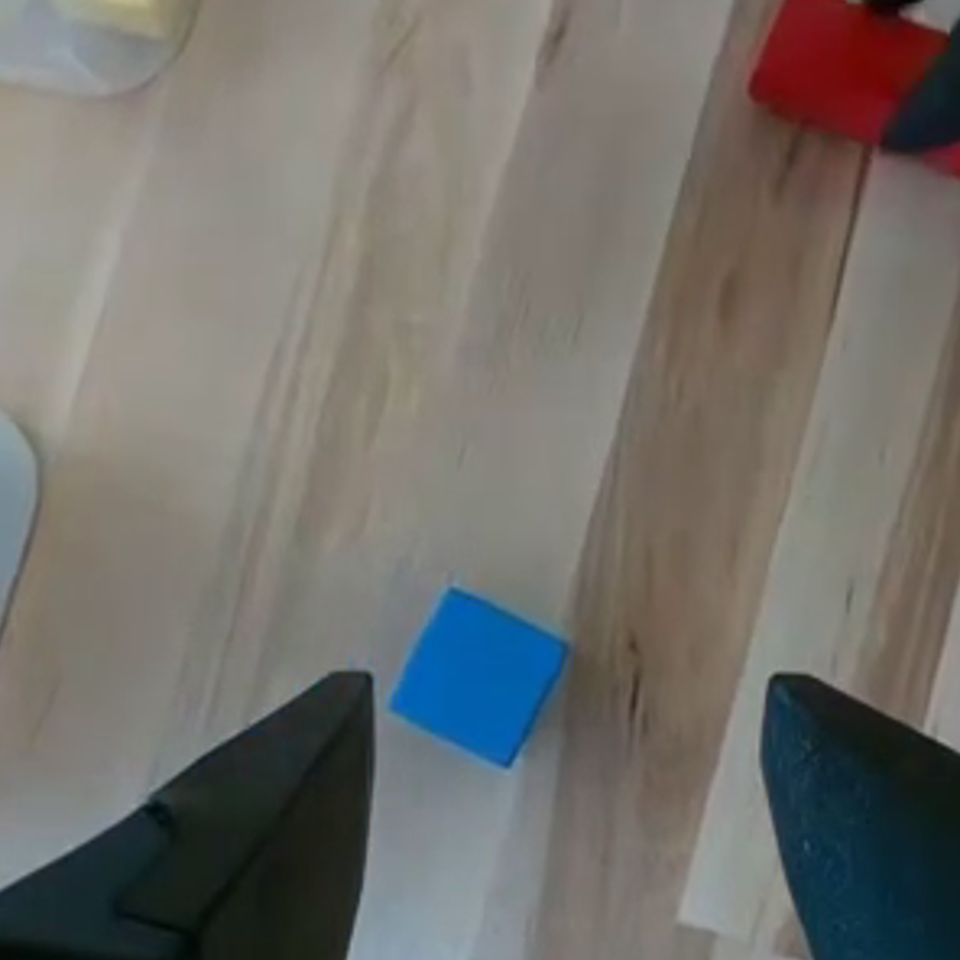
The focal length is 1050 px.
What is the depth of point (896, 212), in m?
0.260
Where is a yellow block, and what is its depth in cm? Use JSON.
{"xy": [141, 11], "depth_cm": 26.4}
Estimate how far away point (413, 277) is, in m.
0.266
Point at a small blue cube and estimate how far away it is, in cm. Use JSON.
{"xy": [488, 660], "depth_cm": 22.7}
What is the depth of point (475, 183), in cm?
26.8
